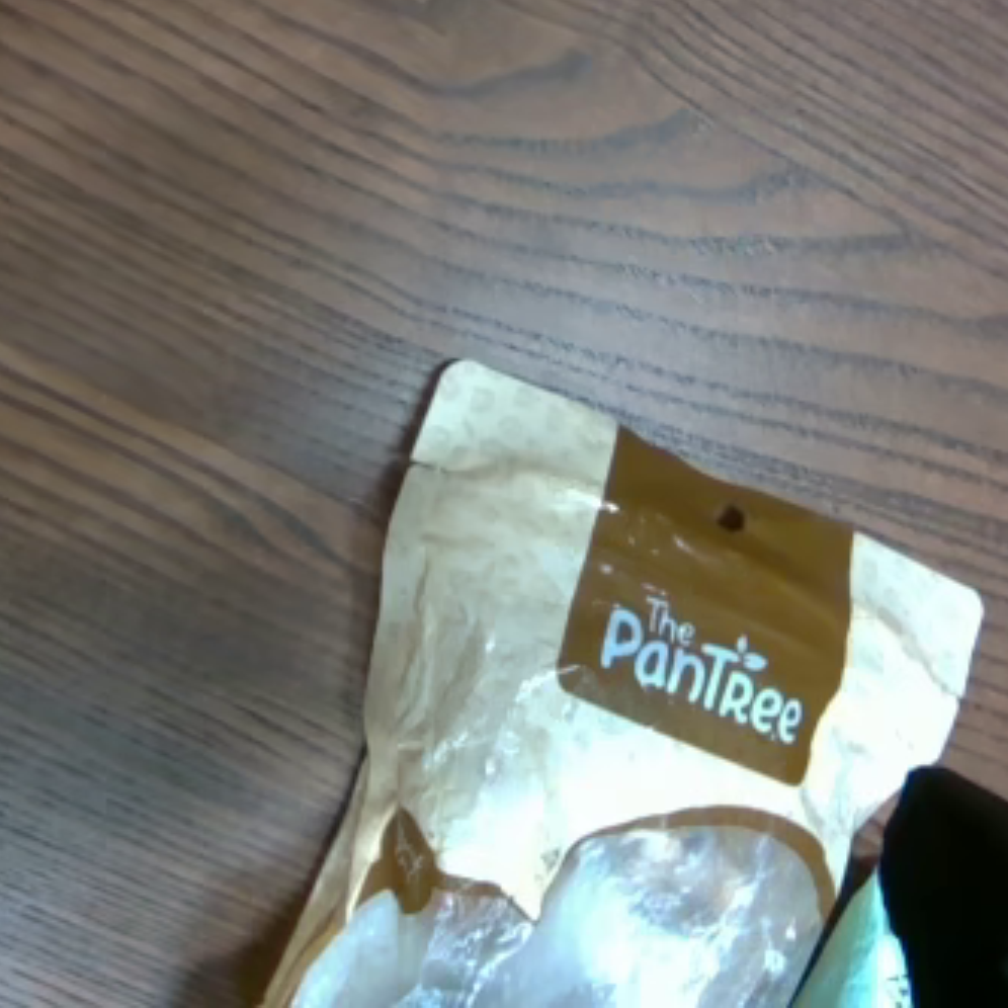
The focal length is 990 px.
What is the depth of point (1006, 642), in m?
0.256
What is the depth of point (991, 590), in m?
0.254
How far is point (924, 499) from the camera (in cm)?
25.0
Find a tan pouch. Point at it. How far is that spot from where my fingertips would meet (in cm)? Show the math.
Where the fingertips would meet: at (390, 813), depth ≈ 9.5 cm
Tan pouch: at (672, 663), depth ≈ 21.6 cm
Forward = object depth - fingertip depth = 21.6 - 9.5 = 12.1 cm
Right of the fingertips ≈ 6.1 cm
Down from the fingertips ≈ 1.0 cm
Straight-line distance = sqrt(forward^2 + right^2 + down^2) = sqrt(12.1^2 + 6.1^2 + 1.0^2) = 13.6 cm
